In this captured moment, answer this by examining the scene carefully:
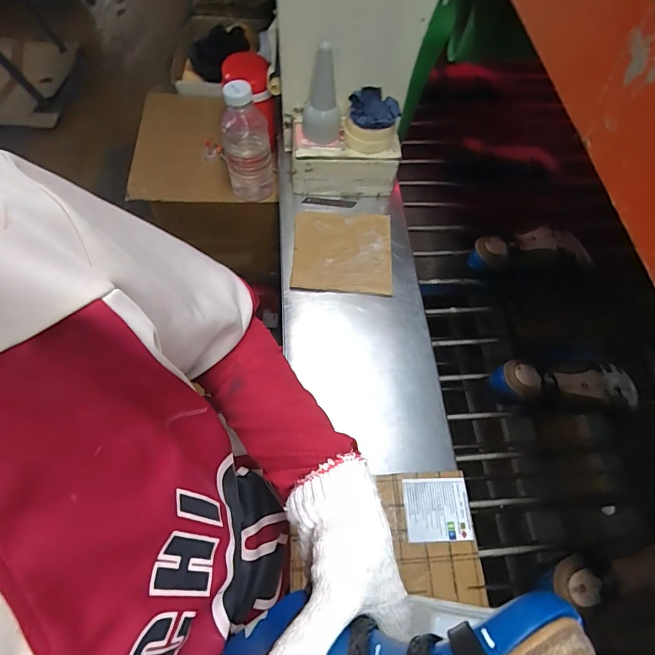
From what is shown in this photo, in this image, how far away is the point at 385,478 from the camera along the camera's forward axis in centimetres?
56.1

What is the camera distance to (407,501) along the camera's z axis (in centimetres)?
54.6

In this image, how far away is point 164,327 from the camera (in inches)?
9.24

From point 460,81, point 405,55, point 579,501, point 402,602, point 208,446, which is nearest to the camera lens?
point 402,602

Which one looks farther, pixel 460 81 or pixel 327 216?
pixel 460 81

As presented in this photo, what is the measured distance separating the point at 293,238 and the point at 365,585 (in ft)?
1.958

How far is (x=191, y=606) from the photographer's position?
22.8cm

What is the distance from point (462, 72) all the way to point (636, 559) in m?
0.990

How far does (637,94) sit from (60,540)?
0.429m

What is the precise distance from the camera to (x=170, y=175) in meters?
1.107

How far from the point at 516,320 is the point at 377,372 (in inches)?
30.50

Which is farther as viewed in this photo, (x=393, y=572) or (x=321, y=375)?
(x=321, y=375)

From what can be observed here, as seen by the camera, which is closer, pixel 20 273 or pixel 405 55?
pixel 20 273

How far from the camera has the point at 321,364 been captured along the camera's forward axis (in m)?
0.649

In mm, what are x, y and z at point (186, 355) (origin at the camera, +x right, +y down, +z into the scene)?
(-95, 19, 276)

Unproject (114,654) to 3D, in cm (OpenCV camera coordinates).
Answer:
(-9.6, 14.7, 18.5)

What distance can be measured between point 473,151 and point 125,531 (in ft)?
2.979

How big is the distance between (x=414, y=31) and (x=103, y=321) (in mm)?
734

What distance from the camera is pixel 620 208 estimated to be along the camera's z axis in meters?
0.314

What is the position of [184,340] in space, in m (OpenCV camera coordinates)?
(-0.091, 0.009, 0.260)

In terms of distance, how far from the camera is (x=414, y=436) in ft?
1.941

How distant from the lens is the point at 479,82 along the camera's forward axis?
0.997 m

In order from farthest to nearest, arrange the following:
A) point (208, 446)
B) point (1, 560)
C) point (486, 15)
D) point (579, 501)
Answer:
1. point (579, 501)
2. point (486, 15)
3. point (208, 446)
4. point (1, 560)
